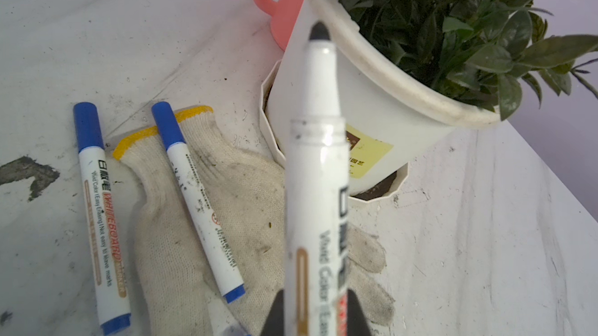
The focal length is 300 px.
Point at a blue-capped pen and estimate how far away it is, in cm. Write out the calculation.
Position in the image: (100, 216)
Edge pixels: (88, 103), (116, 332)
Size in pixels = √((116 − 88)² + (332 − 103)²) = 231 px
Physical size ≈ 13.6 cm
Depth = focal length × physical size / size in pixels = 300 × 13.6 / 231 = 17.7 cm
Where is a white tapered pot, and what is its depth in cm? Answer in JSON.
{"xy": [361, 114], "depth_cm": 18.4}
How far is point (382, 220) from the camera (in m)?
0.279
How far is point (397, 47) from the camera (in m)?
0.147
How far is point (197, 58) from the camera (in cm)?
28.5
